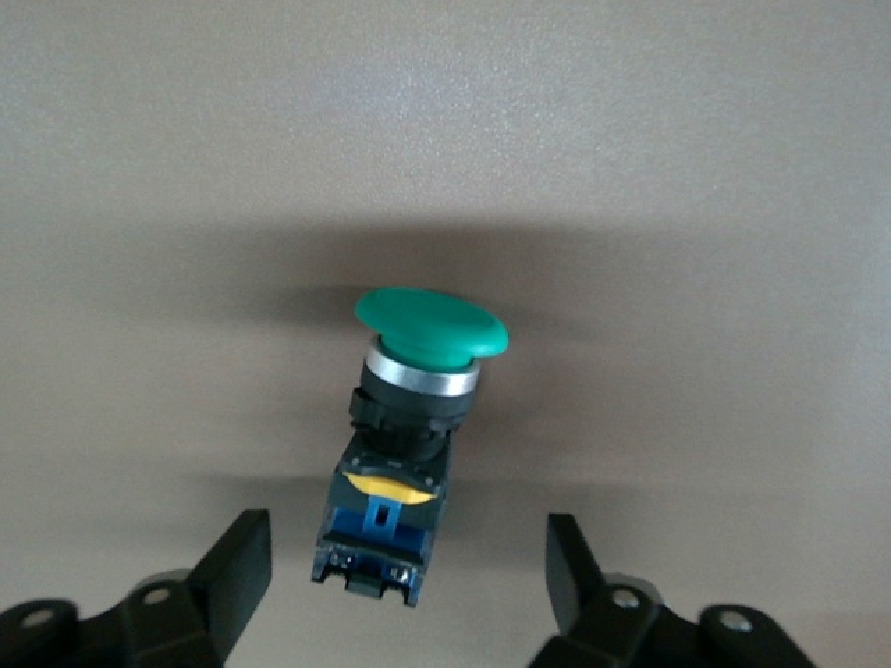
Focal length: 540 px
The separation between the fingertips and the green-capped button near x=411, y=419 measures 5 cm.
